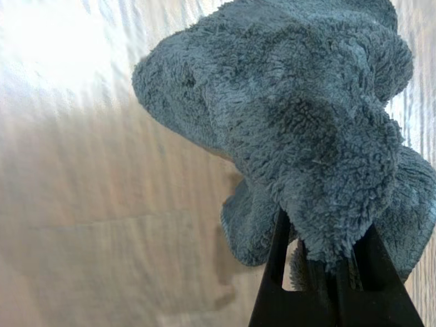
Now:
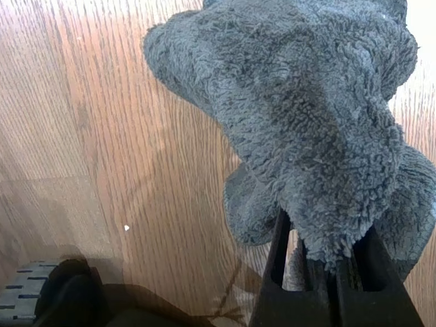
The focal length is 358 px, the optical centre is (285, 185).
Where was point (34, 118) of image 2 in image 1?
out of view
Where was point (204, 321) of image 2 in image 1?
out of view
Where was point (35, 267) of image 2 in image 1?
out of view
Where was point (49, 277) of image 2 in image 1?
out of view
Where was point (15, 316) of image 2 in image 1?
out of view
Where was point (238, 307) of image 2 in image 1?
out of view
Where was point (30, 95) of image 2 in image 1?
out of view
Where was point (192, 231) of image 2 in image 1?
out of view
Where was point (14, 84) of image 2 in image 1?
out of view
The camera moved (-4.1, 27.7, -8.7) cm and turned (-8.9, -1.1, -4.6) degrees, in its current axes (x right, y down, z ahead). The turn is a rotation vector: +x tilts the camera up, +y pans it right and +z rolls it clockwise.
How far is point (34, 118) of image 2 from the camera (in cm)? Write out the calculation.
In image 1: out of view, so can't triangulate
Estimated depth ≈ 45.0 cm
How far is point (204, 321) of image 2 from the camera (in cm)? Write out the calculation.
In image 1: out of view, so can't triangulate
Estimated depth ≈ 56.2 cm
